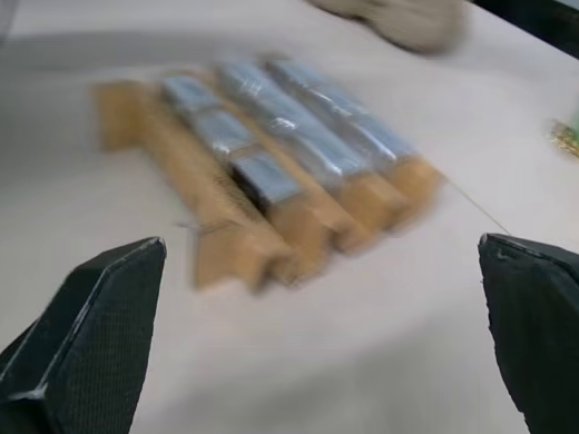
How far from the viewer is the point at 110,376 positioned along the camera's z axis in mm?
70

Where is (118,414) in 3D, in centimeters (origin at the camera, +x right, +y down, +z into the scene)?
(-2.9, 3.3, 7.2)

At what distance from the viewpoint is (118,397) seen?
0.238 feet

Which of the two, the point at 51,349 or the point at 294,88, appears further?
the point at 294,88

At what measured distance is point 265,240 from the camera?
226mm

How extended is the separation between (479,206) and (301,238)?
0.163m

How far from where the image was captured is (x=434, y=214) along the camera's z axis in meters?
0.318

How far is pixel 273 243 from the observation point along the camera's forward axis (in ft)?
0.749

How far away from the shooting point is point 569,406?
0.068m

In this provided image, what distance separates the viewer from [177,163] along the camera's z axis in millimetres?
267

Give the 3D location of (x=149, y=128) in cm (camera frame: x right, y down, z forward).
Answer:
(-9.4, -5.9, 29.1)

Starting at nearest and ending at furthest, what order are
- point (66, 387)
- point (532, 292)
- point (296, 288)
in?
point (66, 387), point (532, 292), point (296, 288)

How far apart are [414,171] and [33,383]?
0.260 meters

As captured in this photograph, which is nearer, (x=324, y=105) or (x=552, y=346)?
(x=552, y=346)

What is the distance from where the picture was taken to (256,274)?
0.760 ft

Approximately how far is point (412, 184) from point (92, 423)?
24.9 cm

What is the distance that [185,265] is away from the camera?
0.822 feet

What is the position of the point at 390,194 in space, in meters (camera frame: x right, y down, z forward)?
(0.061, -0.014, 0.268)

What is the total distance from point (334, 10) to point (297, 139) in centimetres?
35.2

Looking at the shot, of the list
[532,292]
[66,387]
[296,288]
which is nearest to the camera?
[66,387]

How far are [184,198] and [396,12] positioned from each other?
36.6cm

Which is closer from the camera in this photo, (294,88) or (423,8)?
(294,88)

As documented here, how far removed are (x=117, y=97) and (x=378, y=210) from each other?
18.2 centimetres
